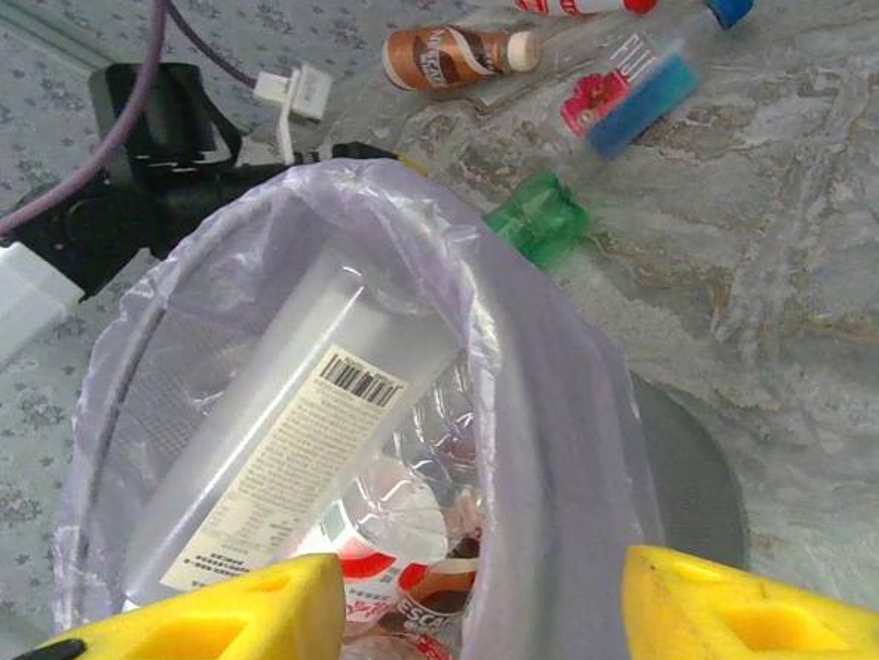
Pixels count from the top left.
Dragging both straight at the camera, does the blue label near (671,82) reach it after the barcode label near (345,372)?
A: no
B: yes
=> B
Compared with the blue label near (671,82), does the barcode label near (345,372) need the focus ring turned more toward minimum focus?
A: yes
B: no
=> A
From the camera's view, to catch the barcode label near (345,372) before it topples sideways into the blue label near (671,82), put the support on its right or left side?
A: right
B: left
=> A
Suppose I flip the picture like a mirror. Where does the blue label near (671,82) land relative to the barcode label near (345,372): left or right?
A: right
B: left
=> B
